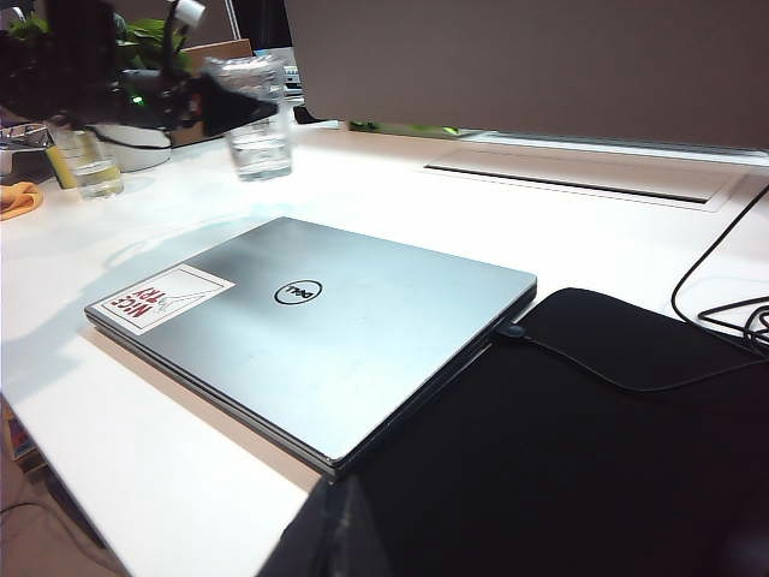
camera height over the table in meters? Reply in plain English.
The camera is at 0.231 metres.

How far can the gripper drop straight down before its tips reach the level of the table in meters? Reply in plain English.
The tips are 0.154 metres up.

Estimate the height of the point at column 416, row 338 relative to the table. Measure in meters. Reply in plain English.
Its height is 0.020 metres.

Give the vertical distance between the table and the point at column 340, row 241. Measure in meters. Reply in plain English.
Its height is 0.020 metres.

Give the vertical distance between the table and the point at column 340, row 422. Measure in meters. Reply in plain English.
It's 0.019 metres up.

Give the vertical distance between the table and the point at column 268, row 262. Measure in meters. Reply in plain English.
It's 0.020 metres up.

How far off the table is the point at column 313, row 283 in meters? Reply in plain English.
Its height is 0.021 metres.

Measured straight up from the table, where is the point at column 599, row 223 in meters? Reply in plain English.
Its height is 0.000 metres.

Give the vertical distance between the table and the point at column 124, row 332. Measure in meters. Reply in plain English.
Its height is 0.019 metres.

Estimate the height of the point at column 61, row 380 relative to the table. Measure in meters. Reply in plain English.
Its height is 0.000 metres.

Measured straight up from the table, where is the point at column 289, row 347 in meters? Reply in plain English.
Its height is 0.020 metres.

